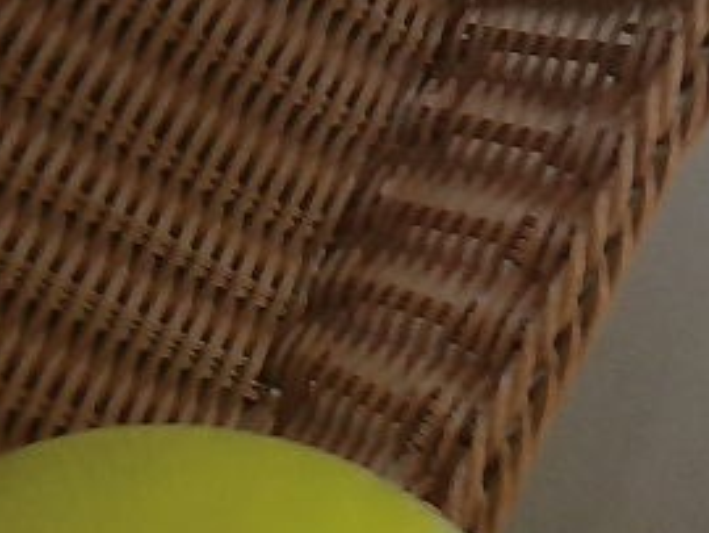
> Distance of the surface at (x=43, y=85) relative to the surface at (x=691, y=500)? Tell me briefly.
About 0.219 m, straight-line.
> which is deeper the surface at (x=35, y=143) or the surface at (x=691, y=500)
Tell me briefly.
the surface at (x=691, y=500)
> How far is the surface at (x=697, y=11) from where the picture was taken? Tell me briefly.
Maybe 0.257 m.
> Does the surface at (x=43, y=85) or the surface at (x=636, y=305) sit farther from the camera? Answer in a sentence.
The surface at (x=636, y=305) is more distant.
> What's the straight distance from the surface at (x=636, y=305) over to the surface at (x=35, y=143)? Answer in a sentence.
It's about 0.169 m.
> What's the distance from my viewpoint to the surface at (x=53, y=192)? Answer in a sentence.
Its depth is about 0.272 m.
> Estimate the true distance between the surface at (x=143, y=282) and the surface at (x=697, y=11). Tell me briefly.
Looks like 0.137 m.
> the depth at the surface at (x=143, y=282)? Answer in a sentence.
Its depth is about 0.281 m.
